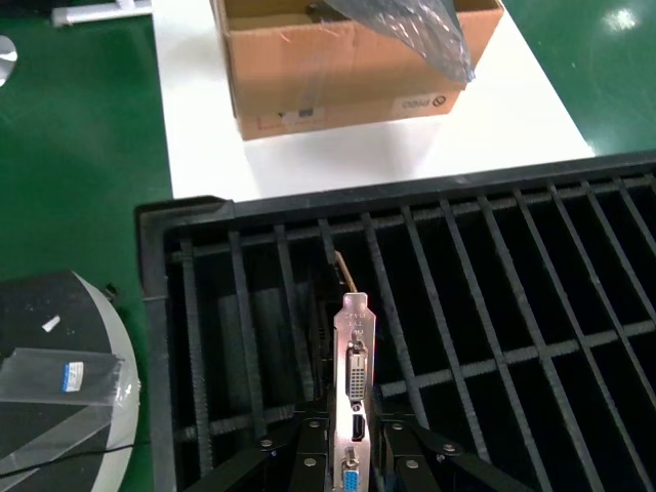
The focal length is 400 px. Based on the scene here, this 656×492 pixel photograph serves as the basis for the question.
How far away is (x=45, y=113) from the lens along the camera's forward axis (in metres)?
1.32

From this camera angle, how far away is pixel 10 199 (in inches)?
46.52

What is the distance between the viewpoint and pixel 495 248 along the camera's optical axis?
36.4 cm

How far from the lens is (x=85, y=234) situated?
116.1 cm

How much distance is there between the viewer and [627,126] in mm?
1619

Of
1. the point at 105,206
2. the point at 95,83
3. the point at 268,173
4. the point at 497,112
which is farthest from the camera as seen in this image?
the point at 95,83

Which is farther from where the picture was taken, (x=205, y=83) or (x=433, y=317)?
(x=205, y=83)

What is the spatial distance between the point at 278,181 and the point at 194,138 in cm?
12.8

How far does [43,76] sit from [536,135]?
5.215 ft

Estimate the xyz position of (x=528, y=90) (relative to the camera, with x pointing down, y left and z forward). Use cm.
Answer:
(-24.9, -31.2, 62.6)

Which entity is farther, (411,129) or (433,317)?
(411,129)

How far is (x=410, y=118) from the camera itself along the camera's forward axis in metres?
0.58

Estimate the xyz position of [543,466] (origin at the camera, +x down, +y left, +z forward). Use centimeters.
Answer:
(16.3, -16.0, 29.7)

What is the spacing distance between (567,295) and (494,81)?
0.40 meters

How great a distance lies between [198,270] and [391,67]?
0.33 m

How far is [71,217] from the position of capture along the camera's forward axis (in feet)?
3.86

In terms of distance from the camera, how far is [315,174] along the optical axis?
0.53 meters

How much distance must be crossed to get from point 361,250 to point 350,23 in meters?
0.23

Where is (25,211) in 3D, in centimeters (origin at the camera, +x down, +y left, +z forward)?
(-10.9, 89.9, 117.1)

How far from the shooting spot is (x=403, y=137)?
564 mm

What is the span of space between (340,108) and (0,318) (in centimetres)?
80.6

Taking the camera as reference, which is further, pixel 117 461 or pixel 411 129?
pixel 117 461

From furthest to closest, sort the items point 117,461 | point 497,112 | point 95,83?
point 95,83 > point 117,461 > point 497,112
